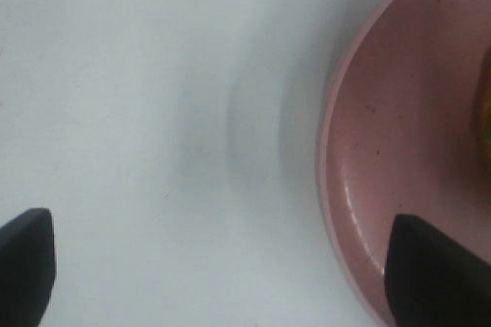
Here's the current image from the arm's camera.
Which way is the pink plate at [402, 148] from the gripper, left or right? right
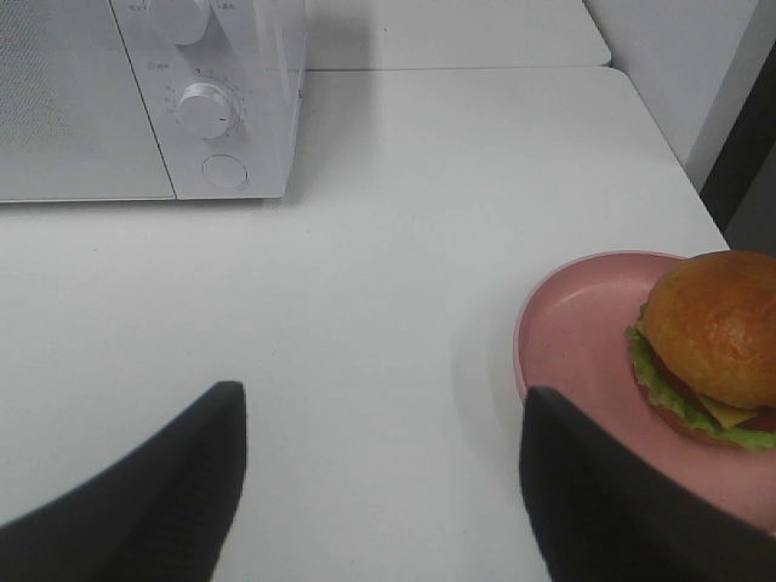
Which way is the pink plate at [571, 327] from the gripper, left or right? right
